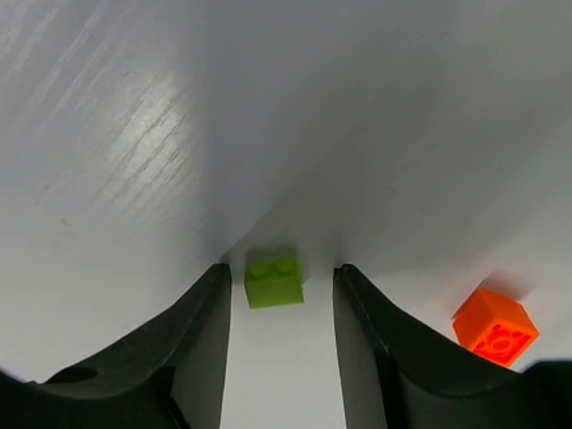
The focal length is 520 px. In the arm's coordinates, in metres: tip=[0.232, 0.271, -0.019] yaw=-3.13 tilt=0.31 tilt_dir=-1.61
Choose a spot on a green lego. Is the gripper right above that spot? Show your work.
Green lego: at (272, 283)
Spot straight below the gripper: (279, 275)
Error right in the picture ≈ -0.002 m
Error up in the picture ≈ 0.001 m
Picture right, in the arm's axes = (cos(yaw), sin(yaw)) = (cos(-3.13), sin(-3.13)) = (-1.000, -0.012)
Picture up, in the arm's axes = (-sin(yaw), cos(yaw)) = (0.012, -1.000)
Move = error right × picture right + error up × picture up = -0.002 × (-1.000, -0.012) + 0.001 × (0.012, -1.000) = (0.002, -0.001) m
Goal = tip + move = (0.232, 0.271) + (0.002, -0.001) = (0.234, 0.270) m
Distance to move = √(0.002² + (-0.001)²) = 0.002 m
Lined up (within 0.02 m)? 0.002 < 0.02, so yes
